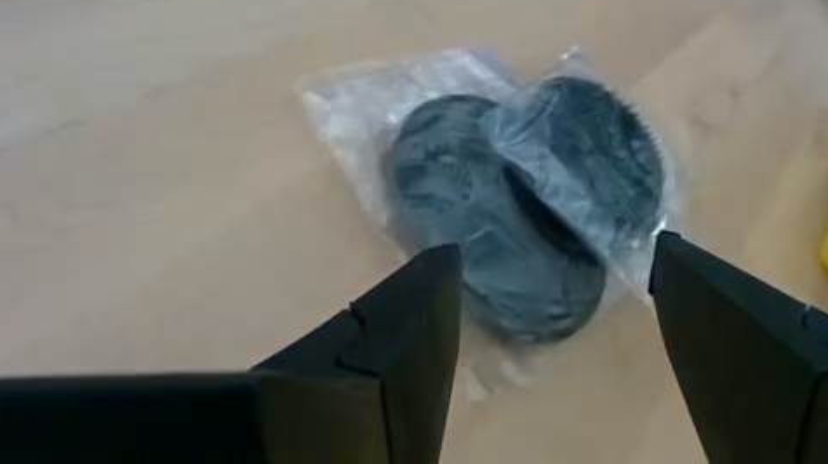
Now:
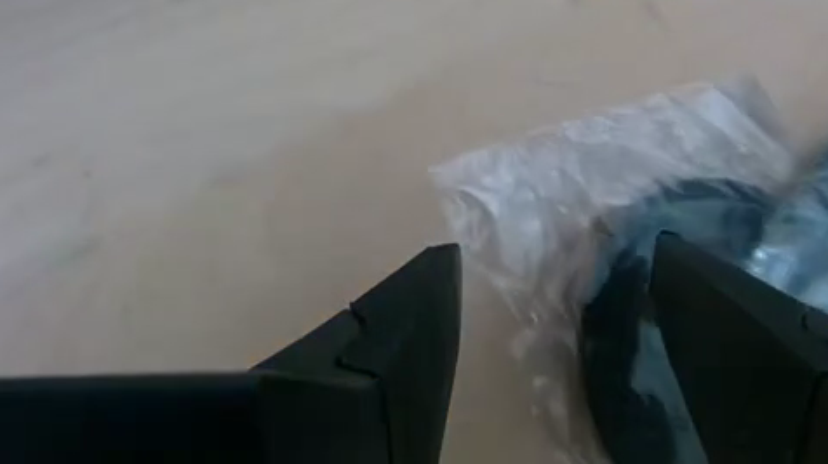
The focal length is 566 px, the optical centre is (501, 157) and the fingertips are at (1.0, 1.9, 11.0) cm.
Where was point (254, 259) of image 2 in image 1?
[177, 139]
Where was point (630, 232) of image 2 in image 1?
[420, 119]
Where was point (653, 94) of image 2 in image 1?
[427, 51]
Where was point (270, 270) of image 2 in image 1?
[186, 146]
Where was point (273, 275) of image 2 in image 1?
[189, 149]
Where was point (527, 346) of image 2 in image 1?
[370, 198]
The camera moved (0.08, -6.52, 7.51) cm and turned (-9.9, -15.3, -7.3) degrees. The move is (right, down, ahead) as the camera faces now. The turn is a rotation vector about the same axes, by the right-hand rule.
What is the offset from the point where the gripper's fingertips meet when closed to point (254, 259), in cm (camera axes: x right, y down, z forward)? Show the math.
Match in image 1: (177, 139)
Lens distortion: small
Corrected for the turn = (177, 139) rotated by (9.9, 15.3, 7.3) degrees = (360, 17)
Shift in y = 17 - 259 = -242 px
Pixels from centre = 17 - 157 = -140 px
Depth = (focal length × move down - pixels from centre × move ahead) / shift = (566 × (-6.52) - (-140) × 7.51) / (-242) = (-3690.32 - (-1051.4)) / (-242) = -2638.92 / (-242) = 10.9 cm
Right of the camera = (x - centre x) × depth / focal length = (254 - 501) × 10.9 / 566 = -4.8 cm
Down from the camera = (y - centre y) × depth / focal length = (259 - 157) × 10.9 / 566 = 2.0 cm
From the fingertips = (right, down, depth) - fingertips = (-4.8, 2.0, 10.9) - (1.0, 1.9, 11.0) = (-5.8, 0.1, -0.1) cm
Between the fingers? no
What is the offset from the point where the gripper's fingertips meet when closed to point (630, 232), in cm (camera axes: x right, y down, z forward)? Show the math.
Match in image 1: (420, 119)
Lens distortion: small
Corrected for the turn = (420, 119) rotated by (9.9, 15.3, 7.3) degrees = (584, 18)
Shift in y = 18 - 232 = -214 px
Pixels from centre = 18 - 157 = -139 px
Depth = (focal length × move down - pixels from centre × move ahead) / shift = (566 × (-6.52) - (-139) × 7.51) / (-214) = (-3690.32 - (-1043.89)) / (-214) = -2646.43 / (-214) = 12.4 cm
Right of the camera = (x - centre x) × depth / focal length = (630 - 501) × 12.4 / 566 = 2.8 cm
Down from the camera = (y - centre y) × depth / focal length = (232 - 157) × 12.4 / 566 = 1.6 cm
From the fingertips = (right, down, depth) - fingertips = (2.8, 1.6, 12.4) - (1.0, 1.9, 11.0) = (1.8, -0.3, 1.4) cm
Between the fingers? maybe
